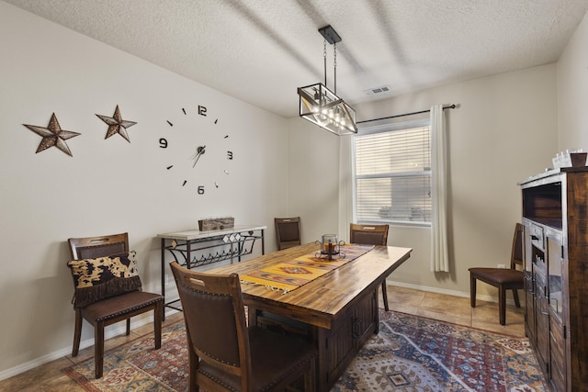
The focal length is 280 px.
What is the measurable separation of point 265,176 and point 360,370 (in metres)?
3.15

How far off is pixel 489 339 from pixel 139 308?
2.92 meters

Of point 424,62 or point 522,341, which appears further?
point 424,62

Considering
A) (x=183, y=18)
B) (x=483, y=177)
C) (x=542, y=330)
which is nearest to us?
(x=542, y=330)

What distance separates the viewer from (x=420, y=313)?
3002mm

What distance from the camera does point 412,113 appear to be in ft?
12.4

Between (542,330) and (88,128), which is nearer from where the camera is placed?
(542,330)

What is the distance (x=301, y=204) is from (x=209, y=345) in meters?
3.66

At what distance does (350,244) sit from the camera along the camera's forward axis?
2914mm

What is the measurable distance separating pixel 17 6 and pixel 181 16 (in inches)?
46.8

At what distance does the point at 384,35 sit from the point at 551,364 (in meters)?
2.66

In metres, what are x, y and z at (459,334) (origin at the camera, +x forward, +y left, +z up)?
(2.52, -1.49, -1.24)

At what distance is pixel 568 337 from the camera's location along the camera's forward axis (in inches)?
54.2

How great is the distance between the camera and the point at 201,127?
3.53m

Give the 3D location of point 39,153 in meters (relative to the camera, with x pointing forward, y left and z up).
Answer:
(2.23, 2.01, 0.33)

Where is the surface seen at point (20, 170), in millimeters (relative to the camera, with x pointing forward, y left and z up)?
(2135, 2071, 195)

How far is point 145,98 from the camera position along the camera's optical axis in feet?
9.67

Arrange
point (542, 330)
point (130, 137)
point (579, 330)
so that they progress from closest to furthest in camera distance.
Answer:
point (579, 330), point (542, 330), point (130, 137)

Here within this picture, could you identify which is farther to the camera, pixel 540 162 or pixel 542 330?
pixel 540 162

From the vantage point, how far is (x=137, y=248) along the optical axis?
287 centimetres

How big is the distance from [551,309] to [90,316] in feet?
9.87

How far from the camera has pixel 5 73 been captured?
81.5 inches

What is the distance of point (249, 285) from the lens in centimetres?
163
